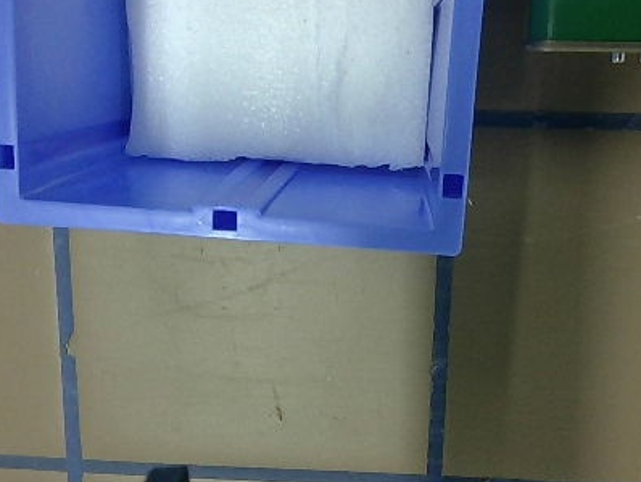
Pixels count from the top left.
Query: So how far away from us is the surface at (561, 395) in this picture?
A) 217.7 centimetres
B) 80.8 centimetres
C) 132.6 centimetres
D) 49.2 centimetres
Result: D
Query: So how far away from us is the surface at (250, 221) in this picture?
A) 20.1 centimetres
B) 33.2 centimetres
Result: B
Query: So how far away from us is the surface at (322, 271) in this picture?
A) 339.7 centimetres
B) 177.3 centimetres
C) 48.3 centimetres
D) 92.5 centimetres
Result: C
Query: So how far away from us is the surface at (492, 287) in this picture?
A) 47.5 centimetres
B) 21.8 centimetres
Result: A
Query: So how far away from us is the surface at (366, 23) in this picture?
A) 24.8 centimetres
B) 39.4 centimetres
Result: B
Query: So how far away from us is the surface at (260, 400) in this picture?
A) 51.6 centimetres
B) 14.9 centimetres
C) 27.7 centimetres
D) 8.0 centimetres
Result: A
